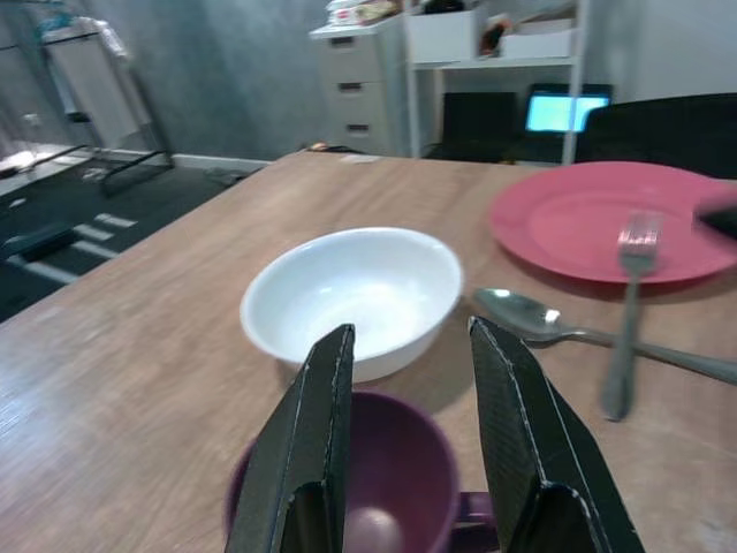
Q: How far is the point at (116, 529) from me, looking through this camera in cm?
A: 25.5 centimeters
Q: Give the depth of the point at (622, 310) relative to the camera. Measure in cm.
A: 33.1 centimeters
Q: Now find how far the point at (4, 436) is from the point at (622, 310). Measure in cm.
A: 44.9 centimeters
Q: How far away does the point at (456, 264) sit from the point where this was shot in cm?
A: 32.7 centimeters
